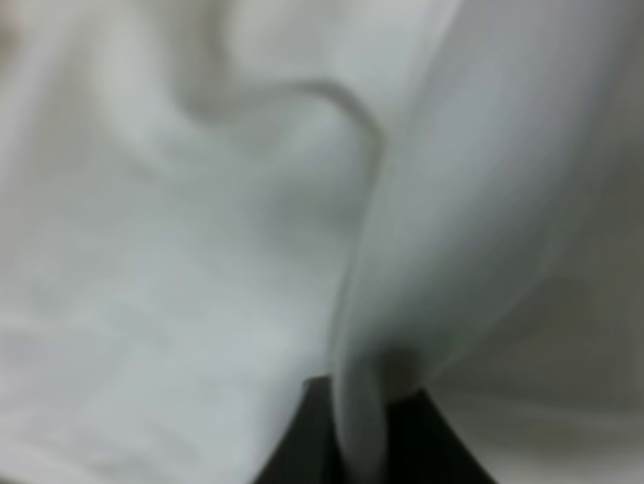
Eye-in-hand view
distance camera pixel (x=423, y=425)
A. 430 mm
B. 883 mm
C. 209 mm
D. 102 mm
D. 102 mm
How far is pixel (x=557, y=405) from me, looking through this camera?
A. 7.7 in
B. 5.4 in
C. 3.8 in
B. 5.4 in
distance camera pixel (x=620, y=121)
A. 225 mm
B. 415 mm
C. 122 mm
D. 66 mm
C. 122 mm
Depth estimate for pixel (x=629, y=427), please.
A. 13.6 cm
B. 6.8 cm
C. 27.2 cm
A. 13.6 cm
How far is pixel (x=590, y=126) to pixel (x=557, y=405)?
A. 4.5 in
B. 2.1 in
B. 2.1 in
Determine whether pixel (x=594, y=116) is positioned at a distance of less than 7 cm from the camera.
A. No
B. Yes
A. No
